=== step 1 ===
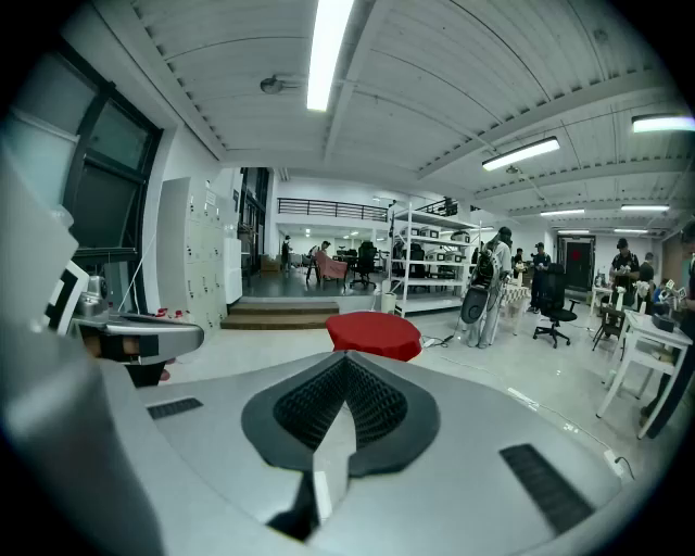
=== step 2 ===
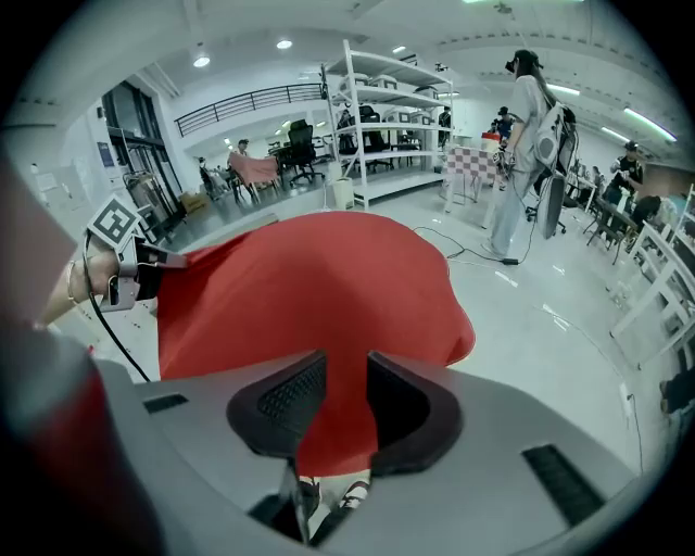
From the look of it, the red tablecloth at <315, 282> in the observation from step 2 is 0.2 metres from the camera.
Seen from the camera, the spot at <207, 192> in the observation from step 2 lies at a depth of 3.7 metres.
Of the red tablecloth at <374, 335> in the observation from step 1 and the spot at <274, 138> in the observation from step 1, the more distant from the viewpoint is the spot at <274, 138> in the observation from step 1.
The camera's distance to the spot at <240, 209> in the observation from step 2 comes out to 2.1 metres.
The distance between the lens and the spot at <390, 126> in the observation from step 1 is 1.7 metres.
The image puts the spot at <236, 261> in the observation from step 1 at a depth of 2.3 metres.
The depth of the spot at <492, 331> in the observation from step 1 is 1.6 metres.
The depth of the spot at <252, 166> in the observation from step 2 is 2.0 metres.
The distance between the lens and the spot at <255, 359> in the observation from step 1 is 1.4 metres.
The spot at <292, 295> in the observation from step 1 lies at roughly 2.8 metres from the camera.
